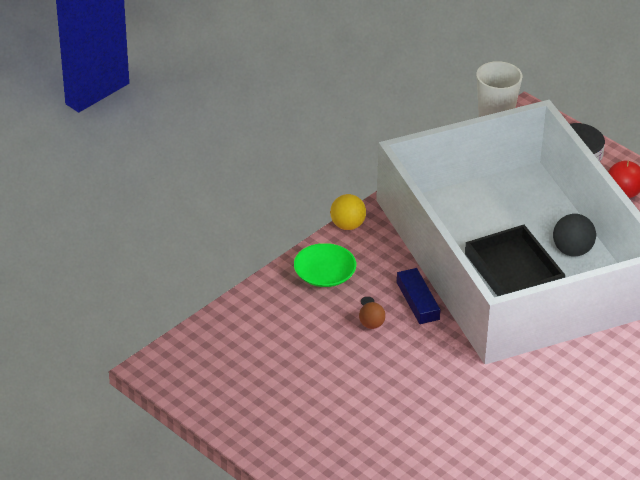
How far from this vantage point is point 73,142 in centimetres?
464.0

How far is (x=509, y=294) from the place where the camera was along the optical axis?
2.924 meters

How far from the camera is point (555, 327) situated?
2.995 m

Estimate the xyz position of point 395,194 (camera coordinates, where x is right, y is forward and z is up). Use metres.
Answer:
(0.118, 3.169, 0.071)

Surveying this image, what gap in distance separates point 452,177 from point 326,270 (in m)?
0.292

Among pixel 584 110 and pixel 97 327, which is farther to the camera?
pixel 584 110

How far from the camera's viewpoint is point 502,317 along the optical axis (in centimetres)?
293.4

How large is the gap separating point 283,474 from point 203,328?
0.315m

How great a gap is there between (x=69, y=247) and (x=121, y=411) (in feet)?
1.661

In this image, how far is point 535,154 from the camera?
10.891 feet

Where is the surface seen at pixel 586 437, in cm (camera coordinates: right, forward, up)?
(37.8, 288.0, -28.0)

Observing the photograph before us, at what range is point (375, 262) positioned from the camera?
10.339 ft

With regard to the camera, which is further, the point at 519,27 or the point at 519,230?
the point at 519,27

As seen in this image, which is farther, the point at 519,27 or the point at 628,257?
the point at 519,27

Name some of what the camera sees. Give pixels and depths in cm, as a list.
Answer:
- block (418, 296): 306.1 cm
- bowl (325, 264): 314.1 cm

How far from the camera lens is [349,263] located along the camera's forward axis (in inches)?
123.26

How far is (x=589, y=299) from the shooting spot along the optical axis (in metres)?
2.985

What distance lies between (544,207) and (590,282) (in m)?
0.312
